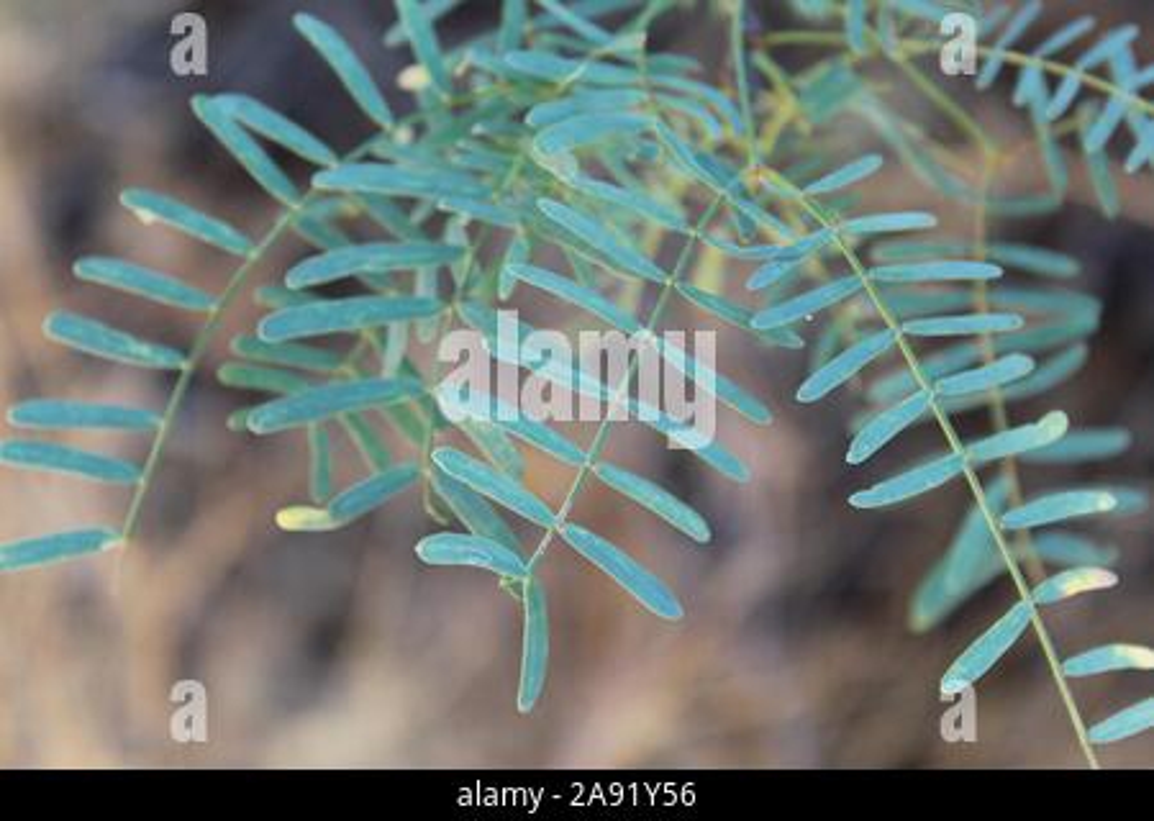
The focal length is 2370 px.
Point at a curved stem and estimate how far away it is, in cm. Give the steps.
Pixel: (957, 452)
Endpoints: (768, 170), (1096, 765)
Apparent size = √((1096 - 768)² + (765 - 170)²) = 679 px
Actual size ≈ 9.0 cm
Depth = focal length × actual size / apparent size = 2370 × 9.0 / 679 = 31.4 cm
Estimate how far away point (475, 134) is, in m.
0.36
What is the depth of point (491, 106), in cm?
36.1
